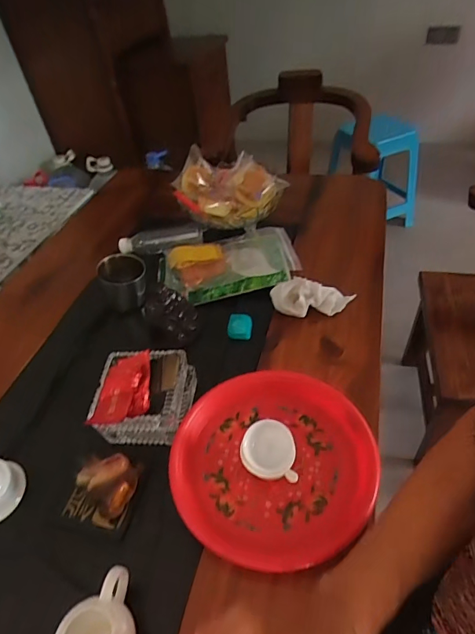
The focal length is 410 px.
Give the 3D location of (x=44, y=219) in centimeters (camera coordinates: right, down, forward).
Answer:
(-66.1, -33.3, 141.9)

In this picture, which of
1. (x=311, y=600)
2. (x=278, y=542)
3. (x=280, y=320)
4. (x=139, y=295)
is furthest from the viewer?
(x=139, y=295)

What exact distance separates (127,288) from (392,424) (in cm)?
93.8

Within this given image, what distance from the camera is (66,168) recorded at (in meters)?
1.94

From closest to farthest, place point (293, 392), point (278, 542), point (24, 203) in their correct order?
point (278, 542), point (293, 392), point (24, 203)

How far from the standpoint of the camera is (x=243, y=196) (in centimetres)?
82.9

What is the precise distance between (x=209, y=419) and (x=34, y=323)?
55.7 centimetres

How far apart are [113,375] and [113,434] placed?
82 millimetres

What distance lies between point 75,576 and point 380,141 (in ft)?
5.95

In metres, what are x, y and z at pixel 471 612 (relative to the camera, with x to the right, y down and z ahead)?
(0.133, 0.168, 0.235)

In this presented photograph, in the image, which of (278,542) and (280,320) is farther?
(280,320)

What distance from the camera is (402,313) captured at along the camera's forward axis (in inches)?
52.65

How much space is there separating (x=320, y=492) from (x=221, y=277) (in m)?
0.44

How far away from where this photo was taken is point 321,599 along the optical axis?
297 mm

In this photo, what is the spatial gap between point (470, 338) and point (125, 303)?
41.91 inches

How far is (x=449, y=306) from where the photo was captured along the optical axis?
3.949ft

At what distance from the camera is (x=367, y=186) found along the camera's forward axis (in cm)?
109.5

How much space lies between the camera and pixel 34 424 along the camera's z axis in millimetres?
716

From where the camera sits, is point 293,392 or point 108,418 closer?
point 108,418

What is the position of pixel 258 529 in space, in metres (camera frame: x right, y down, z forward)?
(0.024, 0.249, 0.484)

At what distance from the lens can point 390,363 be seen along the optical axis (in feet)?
4.80

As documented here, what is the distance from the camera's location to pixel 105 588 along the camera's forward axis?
1.409 feet

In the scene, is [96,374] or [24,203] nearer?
[96,374]
